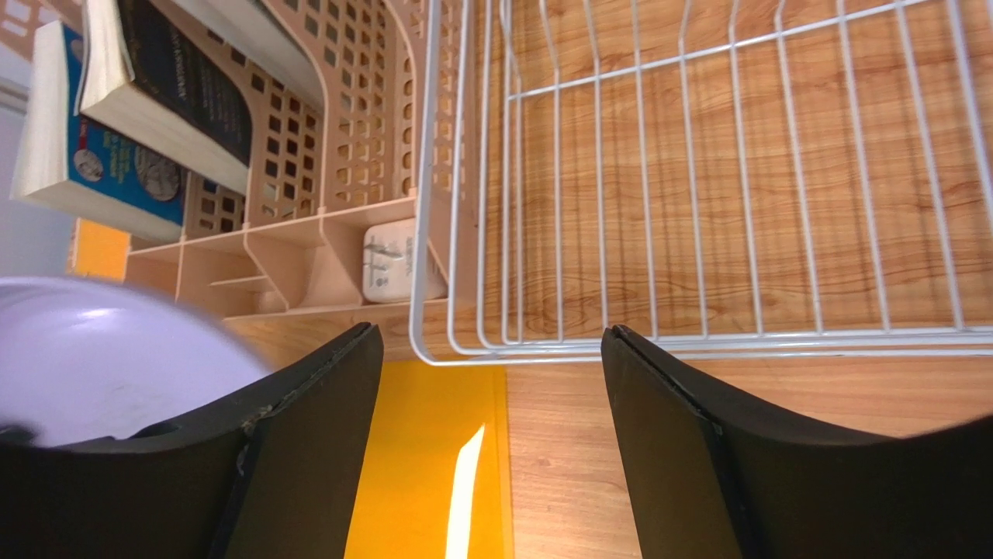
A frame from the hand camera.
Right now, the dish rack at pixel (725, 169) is 255 mm from the gripper tips.
